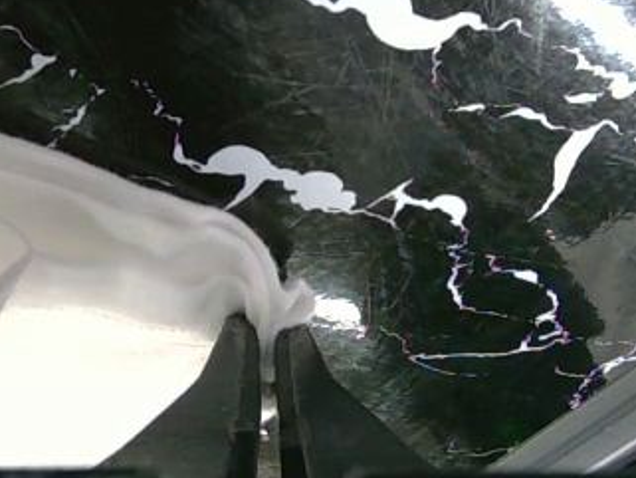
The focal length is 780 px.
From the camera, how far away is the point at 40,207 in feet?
0.387

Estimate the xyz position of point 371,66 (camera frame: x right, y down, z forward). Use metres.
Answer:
(0.008, -0.026, 0.116)

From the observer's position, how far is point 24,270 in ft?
0.411

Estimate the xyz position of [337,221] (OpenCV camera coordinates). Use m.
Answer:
(0.003, -0.003, 0.139)

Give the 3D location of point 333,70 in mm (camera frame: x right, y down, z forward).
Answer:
(2, -25, 115)

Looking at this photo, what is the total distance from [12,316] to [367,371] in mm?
81

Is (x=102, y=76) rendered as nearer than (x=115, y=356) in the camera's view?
Yes

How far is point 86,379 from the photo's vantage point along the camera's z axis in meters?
0.150

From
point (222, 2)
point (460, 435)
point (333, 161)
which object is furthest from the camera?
point (460, 435)

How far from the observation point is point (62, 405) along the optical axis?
0.155 metres

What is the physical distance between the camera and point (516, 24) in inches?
4.63

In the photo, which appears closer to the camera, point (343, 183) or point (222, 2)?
point (222, 2)

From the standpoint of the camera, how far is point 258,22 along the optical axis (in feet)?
0.347

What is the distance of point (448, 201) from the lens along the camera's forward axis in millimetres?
142

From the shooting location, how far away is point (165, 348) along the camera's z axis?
5.78 inches

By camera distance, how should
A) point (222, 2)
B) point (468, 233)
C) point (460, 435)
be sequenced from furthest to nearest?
point (460, 435) → point (468, 233) → point (222, 2)

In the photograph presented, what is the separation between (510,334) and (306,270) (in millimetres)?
61

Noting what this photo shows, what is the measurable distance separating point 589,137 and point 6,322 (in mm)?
108

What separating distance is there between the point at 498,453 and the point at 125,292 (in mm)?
139

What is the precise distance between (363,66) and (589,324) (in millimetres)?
103

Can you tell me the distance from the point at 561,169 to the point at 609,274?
0.041 metres

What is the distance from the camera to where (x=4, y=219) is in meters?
0.118
